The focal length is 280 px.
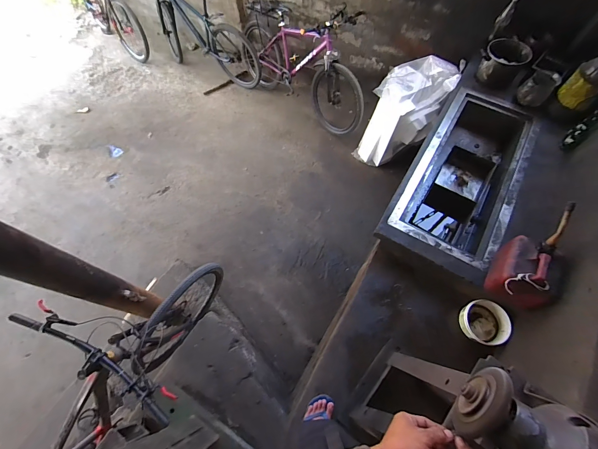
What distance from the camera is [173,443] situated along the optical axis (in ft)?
3.007

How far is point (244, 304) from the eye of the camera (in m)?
2.411

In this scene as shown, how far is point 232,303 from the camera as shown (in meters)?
2.426

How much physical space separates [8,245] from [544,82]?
309.7cm

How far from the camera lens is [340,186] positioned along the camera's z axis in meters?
2.733

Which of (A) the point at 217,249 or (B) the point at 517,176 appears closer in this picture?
(B) the point at 517,176

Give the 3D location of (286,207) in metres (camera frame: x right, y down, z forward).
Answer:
(-0.121, -0.161, 2.718)

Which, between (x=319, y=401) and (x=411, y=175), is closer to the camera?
(x=319, y=401)

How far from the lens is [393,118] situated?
2.445 m

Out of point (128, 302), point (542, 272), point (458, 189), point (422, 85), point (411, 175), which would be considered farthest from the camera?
point (422, 85)

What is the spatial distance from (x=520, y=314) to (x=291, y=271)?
159.2 centimetres

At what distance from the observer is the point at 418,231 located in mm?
1531

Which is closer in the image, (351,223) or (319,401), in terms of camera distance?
(319,401)

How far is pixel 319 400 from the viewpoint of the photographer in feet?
4.183

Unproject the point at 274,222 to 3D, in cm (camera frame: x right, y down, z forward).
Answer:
(-25.2, -2.1, 290.2)

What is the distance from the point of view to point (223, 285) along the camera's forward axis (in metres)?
2.477

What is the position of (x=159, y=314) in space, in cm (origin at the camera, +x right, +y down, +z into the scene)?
(-69.7, 45.3, 142.0)

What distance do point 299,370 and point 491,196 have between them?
71.38 inches

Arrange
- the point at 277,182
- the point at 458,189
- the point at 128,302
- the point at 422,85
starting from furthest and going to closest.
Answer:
the point at 277,182
the point at 422,85
the point at 458,189
the point at 128,302

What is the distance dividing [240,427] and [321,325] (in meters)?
1.163

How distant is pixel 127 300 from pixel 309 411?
1011 millimetres

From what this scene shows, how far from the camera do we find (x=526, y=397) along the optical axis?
0.610 m

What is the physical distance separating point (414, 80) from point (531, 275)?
1928mm
